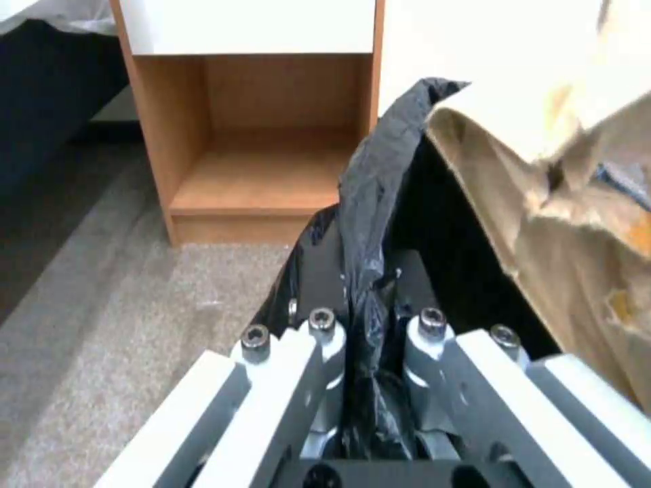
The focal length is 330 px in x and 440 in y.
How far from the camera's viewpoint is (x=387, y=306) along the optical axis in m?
0.097

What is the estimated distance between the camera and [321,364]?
8.7 centimetres

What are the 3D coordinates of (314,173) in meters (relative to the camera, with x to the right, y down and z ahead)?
(-0.018, -0.110, 0.706)

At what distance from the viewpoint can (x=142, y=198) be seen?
77.0 centimetres

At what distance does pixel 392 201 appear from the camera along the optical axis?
11.0 cm

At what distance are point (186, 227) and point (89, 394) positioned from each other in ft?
0.888

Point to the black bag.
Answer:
[369,204]

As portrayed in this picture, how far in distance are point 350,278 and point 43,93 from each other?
22.48 inches

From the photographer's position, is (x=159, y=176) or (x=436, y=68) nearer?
(x=159, y=176)

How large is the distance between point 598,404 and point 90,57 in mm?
722

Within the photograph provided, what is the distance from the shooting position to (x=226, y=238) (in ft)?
2.171

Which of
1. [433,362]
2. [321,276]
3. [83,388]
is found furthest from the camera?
[83,388]

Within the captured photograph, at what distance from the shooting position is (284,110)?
85.9 cm

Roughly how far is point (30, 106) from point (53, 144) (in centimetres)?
5.4

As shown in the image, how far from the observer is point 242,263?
630 millimetres

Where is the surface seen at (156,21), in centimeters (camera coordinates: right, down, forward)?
(-24.3, -24.0, 47.7)

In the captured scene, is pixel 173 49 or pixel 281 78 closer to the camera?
pixel 173 49

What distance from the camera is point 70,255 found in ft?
2.110
